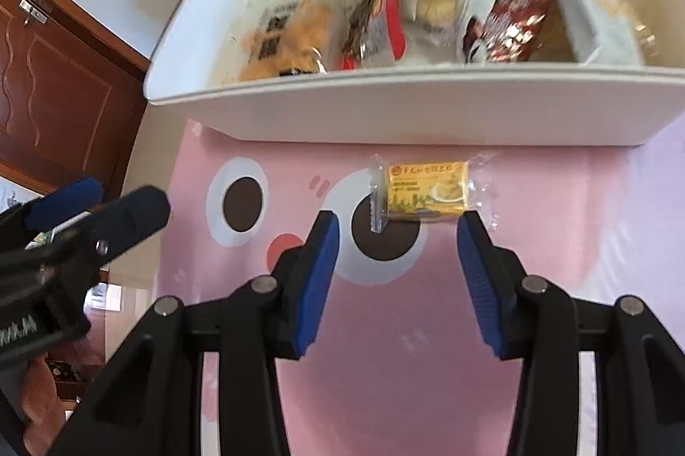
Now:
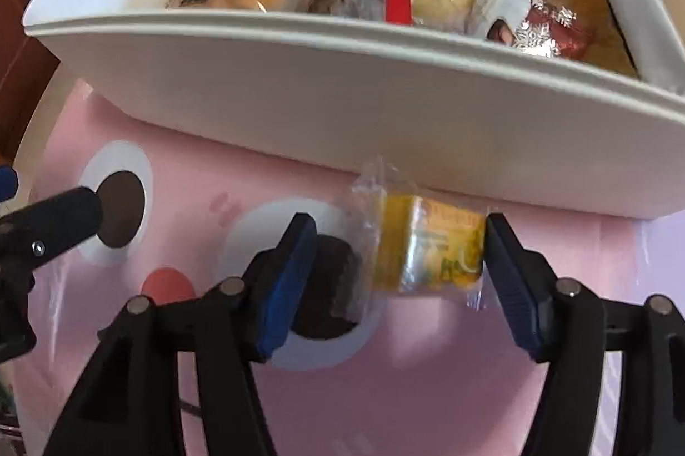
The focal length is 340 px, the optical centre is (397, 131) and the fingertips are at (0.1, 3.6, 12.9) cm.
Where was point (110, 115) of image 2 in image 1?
[223, 141]
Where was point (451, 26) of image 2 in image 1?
[442, 29]
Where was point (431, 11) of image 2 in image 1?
[428, 22]
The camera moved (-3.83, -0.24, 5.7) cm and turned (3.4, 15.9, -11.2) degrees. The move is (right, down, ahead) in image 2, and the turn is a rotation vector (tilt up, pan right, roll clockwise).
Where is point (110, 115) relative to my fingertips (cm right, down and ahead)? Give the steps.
Match in image 1: (223, 141)
Lens distortion: too large to triangulate
Depth ≈ 14.7 cm
Right of the camera ≈ -16.9 cm
Down from the camera ≈ -0.9 cm
From the fingertips = (right, down, depth) - fingertips = (-16.9, -0.9, 14.7) - (0.1, 3.6, 12.9) = (-17.0, -4.5, 1.8) cm
Would the fingertips close on that exact spot? no
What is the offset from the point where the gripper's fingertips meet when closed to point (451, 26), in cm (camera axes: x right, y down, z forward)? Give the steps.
Match in image 1: (442, 29)
Lens distortion: small
With the camera's turn undone = (442, 29) rotated by (-3.4, -15.9, 11.2) degrees = (364, 52)
Disparity in x = 364 - 451 = -87 px
Pixels from centre = 364 - 397 = -33 px
Depth = (focal length × move right - pixels from centre × move ahead) / disparity = (340 × (-3.83) - (-33) × 5.7) / (-87) = (-1302.2 - (-188.1)) / (-87) = -1114.1 / (-87) = 12.8 cm
Right of the camera ≈ 2.1 cm
Down from the camera ≈ -4.1 cm
From the fingertips = (right, down, depth) - fingertips = (2.1, -4.1, 12.8) - (0.1, 3.6, 12.9) = (2.0, -7.7, -0.1) cm
Would the fingertips close on that exact spot? no
